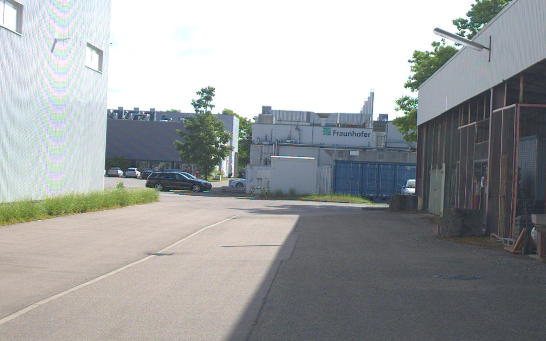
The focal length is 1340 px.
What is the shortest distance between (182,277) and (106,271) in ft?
4.62

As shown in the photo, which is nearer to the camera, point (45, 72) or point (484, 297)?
point (484, 297)

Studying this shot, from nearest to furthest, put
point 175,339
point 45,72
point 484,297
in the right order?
point 175,339 → point 484,297 → point 45,72

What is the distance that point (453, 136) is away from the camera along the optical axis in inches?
2078

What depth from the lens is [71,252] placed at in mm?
24585

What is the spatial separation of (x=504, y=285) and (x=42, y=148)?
29.2 metres

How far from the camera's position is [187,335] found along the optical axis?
41.2 feet

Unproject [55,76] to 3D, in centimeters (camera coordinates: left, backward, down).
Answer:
(771, -4761, -330)

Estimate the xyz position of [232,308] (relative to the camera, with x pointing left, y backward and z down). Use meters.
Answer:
(0.45, -15.00, 1.54)

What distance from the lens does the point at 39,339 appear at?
1215 centimetres

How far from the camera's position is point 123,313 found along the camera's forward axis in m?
14.4

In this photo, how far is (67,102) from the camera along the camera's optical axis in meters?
49.8

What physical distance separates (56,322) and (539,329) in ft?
16.1

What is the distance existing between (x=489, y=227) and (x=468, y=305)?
1837 cm

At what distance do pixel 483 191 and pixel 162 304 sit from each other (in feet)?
87.6

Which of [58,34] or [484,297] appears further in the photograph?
[58,34]

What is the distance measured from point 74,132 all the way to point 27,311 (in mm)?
37407

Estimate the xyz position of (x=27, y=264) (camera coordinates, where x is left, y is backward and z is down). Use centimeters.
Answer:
(379, -2060, 144)

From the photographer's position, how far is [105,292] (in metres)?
16.9

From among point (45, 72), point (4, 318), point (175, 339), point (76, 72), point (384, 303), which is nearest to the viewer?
point (175, 339)

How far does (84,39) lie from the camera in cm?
5249

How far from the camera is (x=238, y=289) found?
17.6m

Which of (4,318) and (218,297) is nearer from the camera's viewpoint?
(4,318)
